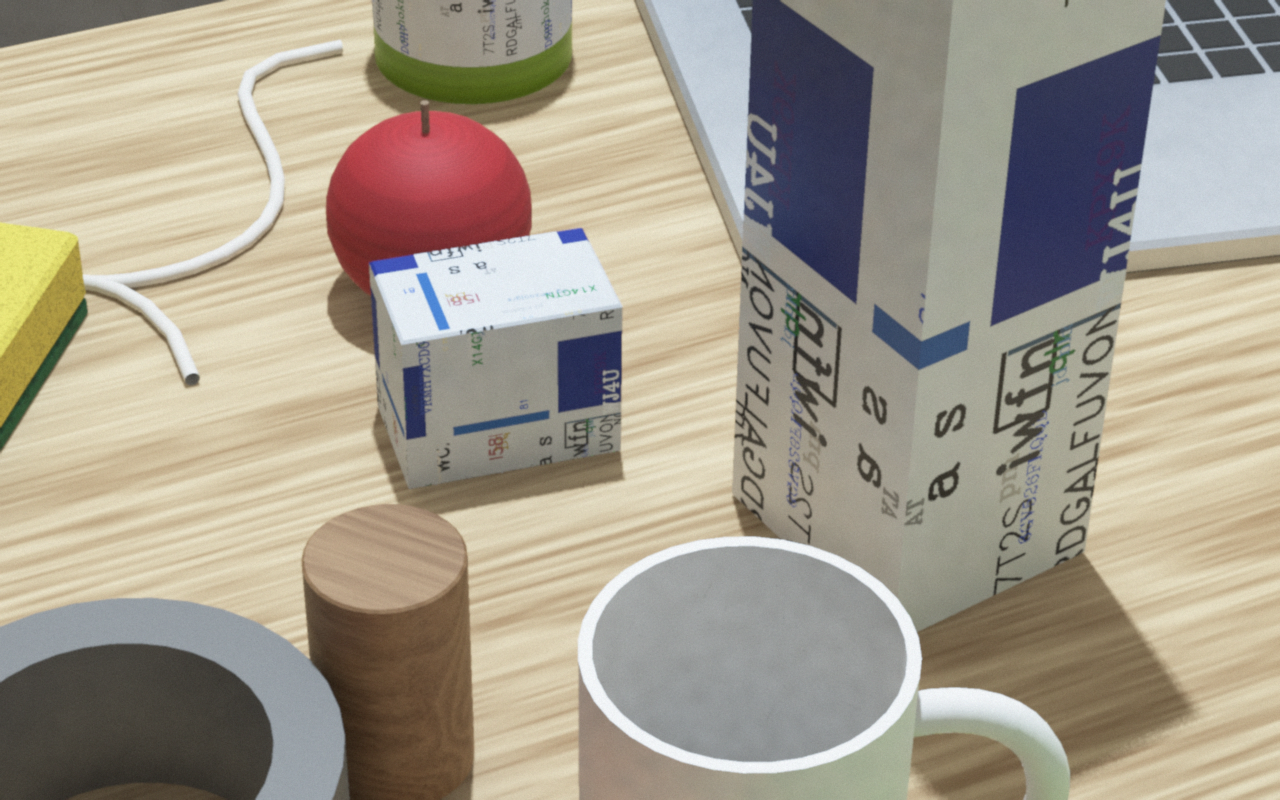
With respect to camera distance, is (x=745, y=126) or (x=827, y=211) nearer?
(x=827, y=211)

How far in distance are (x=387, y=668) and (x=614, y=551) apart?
12.4 centimetres

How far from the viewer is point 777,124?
0.703 meters

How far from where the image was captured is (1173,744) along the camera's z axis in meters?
0.716

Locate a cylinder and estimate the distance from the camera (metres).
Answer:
[394, 647], 0.659 metres

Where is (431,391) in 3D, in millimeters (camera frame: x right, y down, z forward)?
(-58, -2, 773)

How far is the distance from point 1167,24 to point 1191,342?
173 millimetres

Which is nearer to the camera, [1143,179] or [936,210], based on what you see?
[936,210]

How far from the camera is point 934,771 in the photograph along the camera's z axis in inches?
27.85

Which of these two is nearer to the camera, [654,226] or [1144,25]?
[1144,25]

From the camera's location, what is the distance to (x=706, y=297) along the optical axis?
86.8cm

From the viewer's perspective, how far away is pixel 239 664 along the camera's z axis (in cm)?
66.6

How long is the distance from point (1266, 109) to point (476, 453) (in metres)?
0.317

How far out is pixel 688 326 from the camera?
85.6 cm

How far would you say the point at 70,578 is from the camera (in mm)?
761

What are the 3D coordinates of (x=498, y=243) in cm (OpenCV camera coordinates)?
(-4.1, -4.5, 79.7)

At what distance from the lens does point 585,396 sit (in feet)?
2.594

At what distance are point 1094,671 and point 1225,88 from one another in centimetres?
28.7
